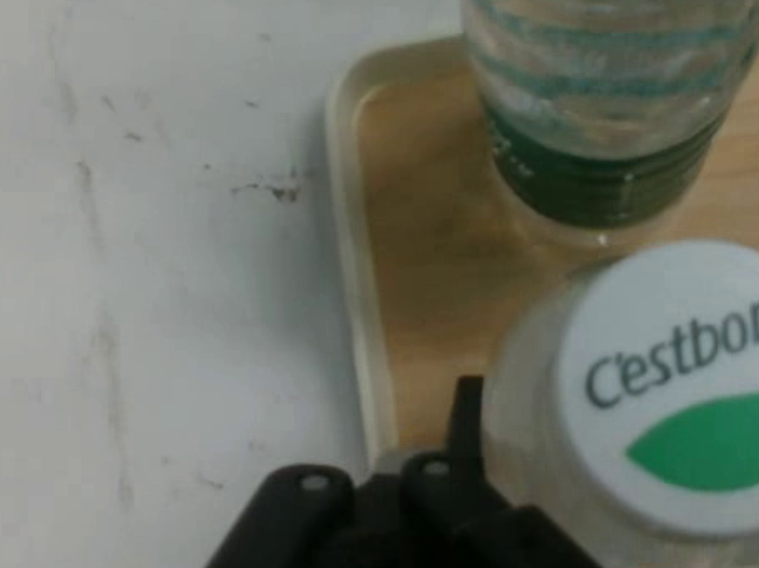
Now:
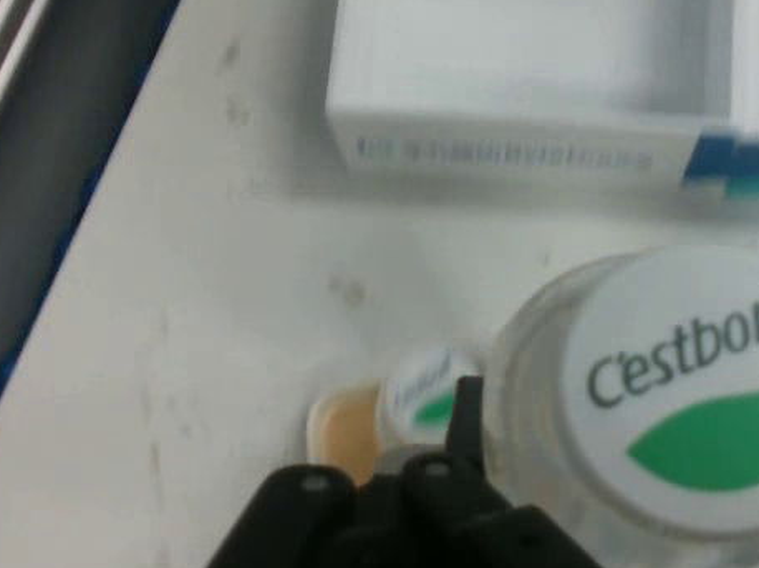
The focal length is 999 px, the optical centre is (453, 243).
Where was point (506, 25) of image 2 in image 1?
out of view
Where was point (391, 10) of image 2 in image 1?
out of view
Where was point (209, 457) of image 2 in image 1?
[172, 179]
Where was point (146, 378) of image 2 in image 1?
[67, 62]
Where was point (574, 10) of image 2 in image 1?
out of view
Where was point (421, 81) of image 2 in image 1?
out of view
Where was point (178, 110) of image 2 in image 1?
out of view
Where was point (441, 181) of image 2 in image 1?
out of view
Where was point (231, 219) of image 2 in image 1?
out of view
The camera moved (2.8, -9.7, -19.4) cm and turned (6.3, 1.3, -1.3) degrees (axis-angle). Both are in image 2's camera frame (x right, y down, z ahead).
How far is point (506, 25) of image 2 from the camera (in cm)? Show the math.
Same point in image 1: out of view, so can't triangulate
Depth by eye ~ 55.5 cm
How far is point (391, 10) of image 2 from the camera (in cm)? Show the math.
Same point in image 1: out of view, so can't triangulate
Depth by eye ~ 55.8 cm
